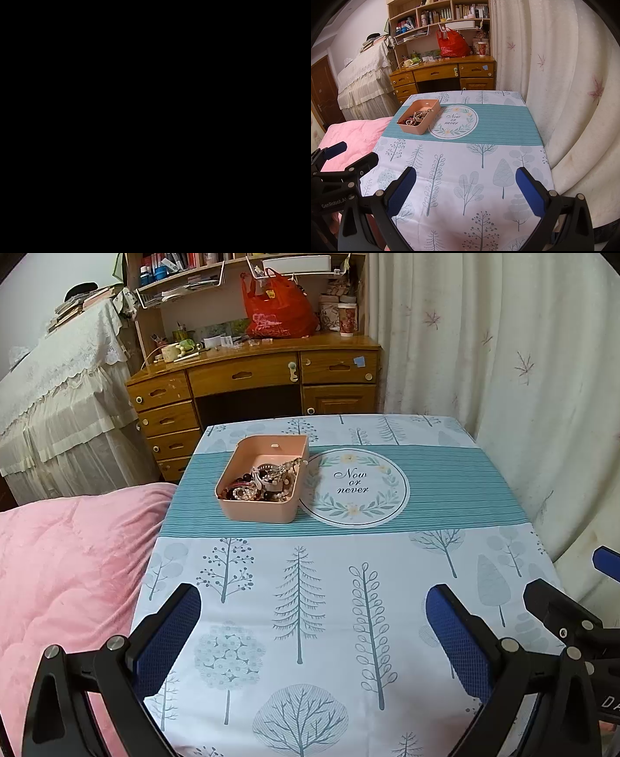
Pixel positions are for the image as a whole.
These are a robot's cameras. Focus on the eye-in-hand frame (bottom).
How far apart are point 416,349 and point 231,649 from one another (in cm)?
87.9

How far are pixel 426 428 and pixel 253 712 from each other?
2.112 ft

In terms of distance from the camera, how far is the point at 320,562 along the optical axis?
0.357m

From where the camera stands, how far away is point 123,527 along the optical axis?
581mm

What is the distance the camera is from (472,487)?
44.2 centimetres

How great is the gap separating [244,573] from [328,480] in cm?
21.9

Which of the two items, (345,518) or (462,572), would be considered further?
(345,518)

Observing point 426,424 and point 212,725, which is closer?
point 212,725

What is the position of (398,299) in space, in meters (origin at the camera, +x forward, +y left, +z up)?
(0.699, -0.311, 0.722)

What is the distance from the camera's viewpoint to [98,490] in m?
1.245

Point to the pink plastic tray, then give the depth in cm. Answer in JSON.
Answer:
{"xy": [254, 513], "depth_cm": 39.9}

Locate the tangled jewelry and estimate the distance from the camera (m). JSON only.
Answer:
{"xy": [264, 481], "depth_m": 0.424}

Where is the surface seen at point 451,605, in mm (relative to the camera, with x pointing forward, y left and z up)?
(87, -55, -38)

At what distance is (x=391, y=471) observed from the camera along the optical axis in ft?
1.568

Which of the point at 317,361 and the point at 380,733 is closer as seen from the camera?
the point at 380,733

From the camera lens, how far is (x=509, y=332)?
0.323 m

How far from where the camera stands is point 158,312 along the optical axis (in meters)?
1.083

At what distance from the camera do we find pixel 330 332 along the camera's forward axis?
3.796 ft

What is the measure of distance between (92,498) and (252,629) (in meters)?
0.790
